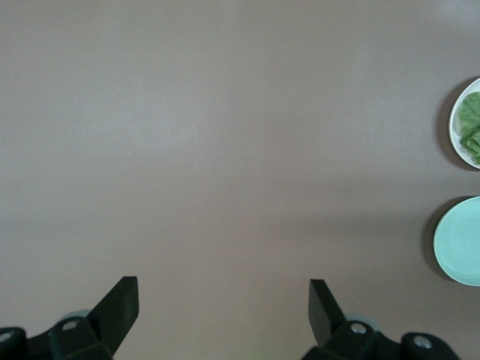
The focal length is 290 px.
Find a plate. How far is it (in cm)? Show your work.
Position in the image: (457, 232)
Opposite edges: (456, 205), (456, 280)
Size in the image = 280 − 205 = 75 px
Physical size ≈ 16.8 cm
Depth = focal length × physical size ÷ size in the image = 290 × 16.8 ÷ 75 = 65.0 cm
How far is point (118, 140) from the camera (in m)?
0.624
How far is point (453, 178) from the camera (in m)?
0.621
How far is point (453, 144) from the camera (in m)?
0.594
